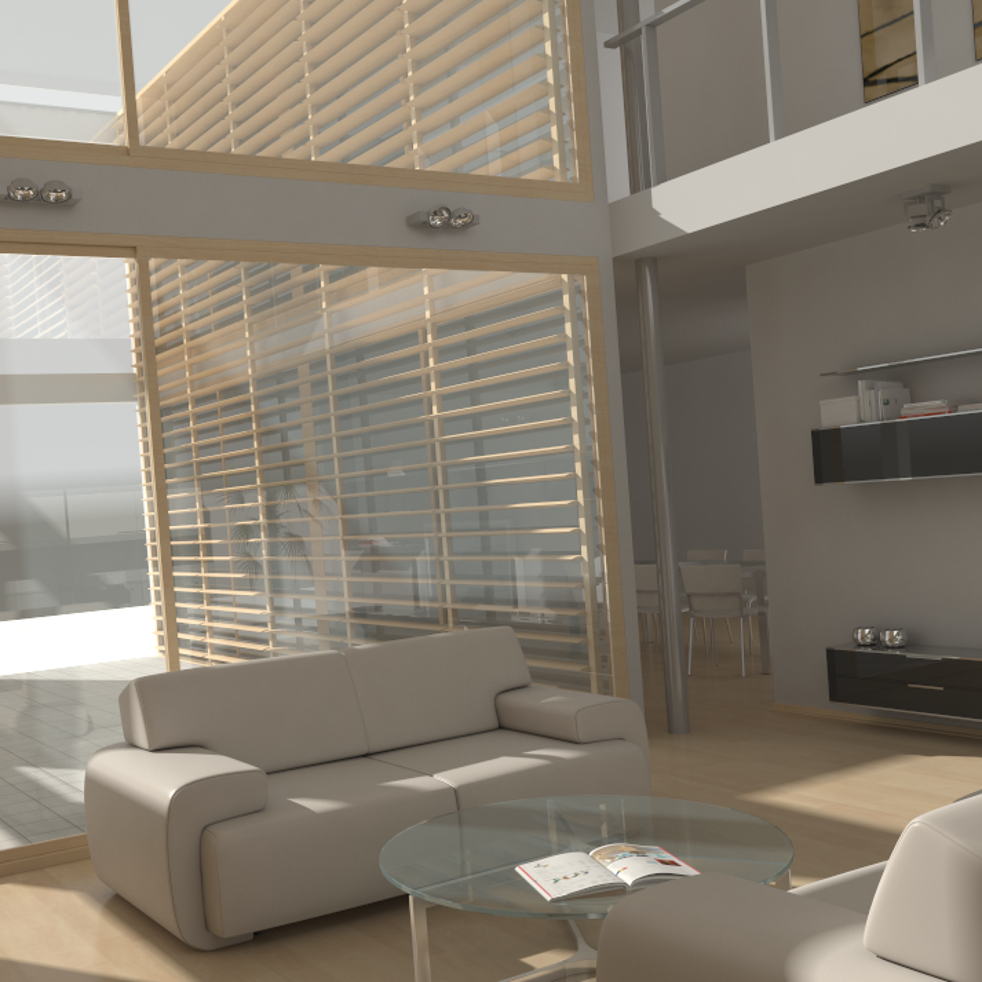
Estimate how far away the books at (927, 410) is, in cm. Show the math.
Endpoints: (899, 413), (955, 408)
Actual span ≈ 28.3 cm
Apparent span = √((955 - 899)² + (413 - 408)²) = 56 px
Focal length ≈ 1220 px
Distance = focal length × actual span / apparent span = 1220 × 28.3 / 56 = 616.5 cm
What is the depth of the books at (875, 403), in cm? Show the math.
Endpoints: (877, 380), (877, 420)
Actual span ≈ 21.3 cm
Apparent span = 420 - 380 = 40 px
Distance = focal length × actual span / apparent span = 1220 × 21.3 / 40 = 649.6 cm
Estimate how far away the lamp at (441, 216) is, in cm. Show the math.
Endpoints: (406, 218), (478, 217)
Actual span ≈ 36.0 cm
Apparent span = √((478 - 406)² + (218 - 217)²) = 72 px
Distance = focal length × actual span / apparent span = 1220 × 36.0 / 72 = 610.0 cm
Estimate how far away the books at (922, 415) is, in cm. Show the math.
Endpoints: (900, 416), (950, 414)
Actual span ≈ 25.7 cm
Apparent span = √((950 - 900)² + (416 - 414)²) = 50 px
Distance = focal length × actual span / apparent span = 1220 × 25.7 / 50 = 627.1 cm
